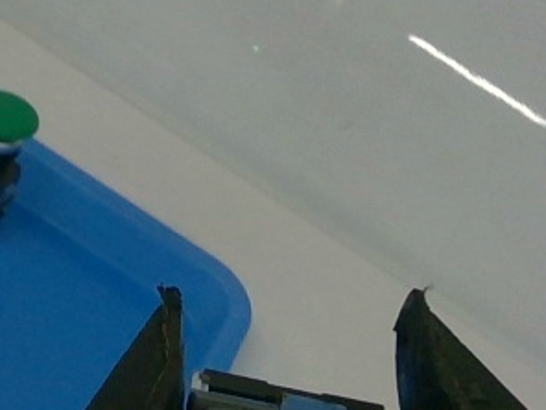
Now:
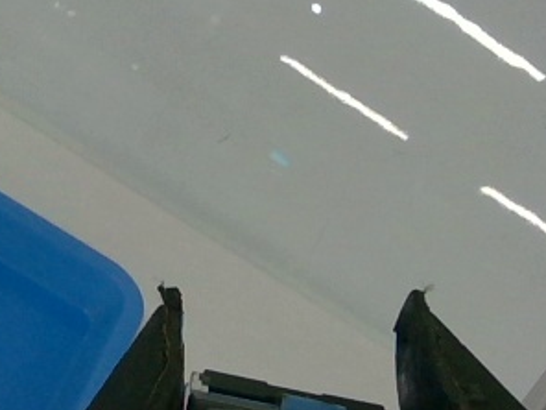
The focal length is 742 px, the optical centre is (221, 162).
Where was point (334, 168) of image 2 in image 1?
[469, 162]
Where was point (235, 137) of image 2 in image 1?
[356, 126]
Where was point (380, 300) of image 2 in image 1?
[522, 306]
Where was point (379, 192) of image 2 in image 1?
[520, 190]
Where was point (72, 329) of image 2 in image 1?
hidden
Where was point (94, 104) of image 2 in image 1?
[205, 89]
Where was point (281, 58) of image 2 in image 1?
[410, 38]
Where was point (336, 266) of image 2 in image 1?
[468, 271]
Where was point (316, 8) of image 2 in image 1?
out of view
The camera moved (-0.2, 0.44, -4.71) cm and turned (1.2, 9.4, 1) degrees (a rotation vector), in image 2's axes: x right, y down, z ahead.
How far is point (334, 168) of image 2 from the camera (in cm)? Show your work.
Same point in image 1: (469, 162)
Lens distortion: small
Without the rotation = (469, 162) rotated by (-1.2, -9.4, -1) degrees = (340, 174)
Parallax in x = 340 − 334 = 6 px, too small to triangulate
Estimated depth ≈ 63.7 cm
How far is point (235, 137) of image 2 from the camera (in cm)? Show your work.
Same point in image 1: (356, 126)
Lens distortion: small
Without the rotation = (356, 126) rotated by (-1.2, -9.4, -1) degrees = (232, 141)
Parallax in y = 141 − 137 = 4 px, too small to triangulate
Estimated depth ≈ 63.6 cm
